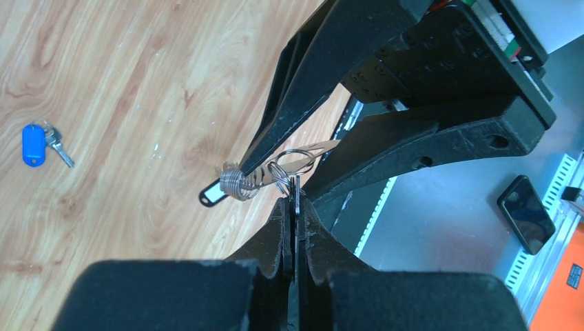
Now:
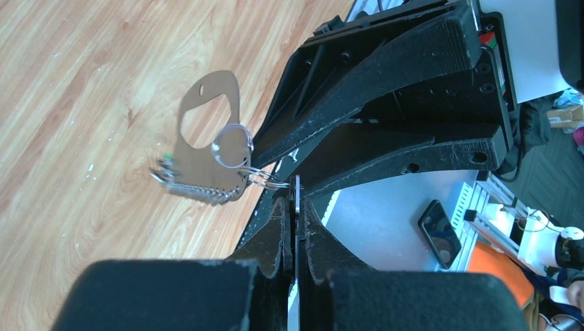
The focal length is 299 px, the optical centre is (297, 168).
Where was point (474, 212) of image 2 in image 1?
[577, 190]
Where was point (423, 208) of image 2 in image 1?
[505, 185]
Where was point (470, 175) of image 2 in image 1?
[574, 145]
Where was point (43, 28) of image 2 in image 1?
[108, 21]
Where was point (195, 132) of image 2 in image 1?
[247, 109]
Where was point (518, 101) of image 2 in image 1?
moved
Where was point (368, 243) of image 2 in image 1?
[434, 222]
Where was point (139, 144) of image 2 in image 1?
[196, 124]
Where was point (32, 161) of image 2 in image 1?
[110, 143]
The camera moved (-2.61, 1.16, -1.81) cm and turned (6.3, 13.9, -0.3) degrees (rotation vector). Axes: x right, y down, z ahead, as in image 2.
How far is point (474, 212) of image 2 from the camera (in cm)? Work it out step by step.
Same point in image 1: (577, 190)
Lens distortion: small
With the camera's turn undone = (577, 190) rotated by (-6.3, -13.9, 0.3) degrees = (467, 218)
Disparity in x = 467 − 474 = -7 px, too small to triangulate
Depth by eye ≈ 73.1 cm
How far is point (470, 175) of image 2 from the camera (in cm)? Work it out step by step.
Same point in image 1: (574, 145)
Lens distortion: small
With the camera's turn undone = (574, 145) rotated by (-6.3, -13.9, 0.3) degrees = (462, 180)
Disparity in x = 462 − 470 = -8 px, too small to triangulate
Depth by eye ≈ 73.9 cm
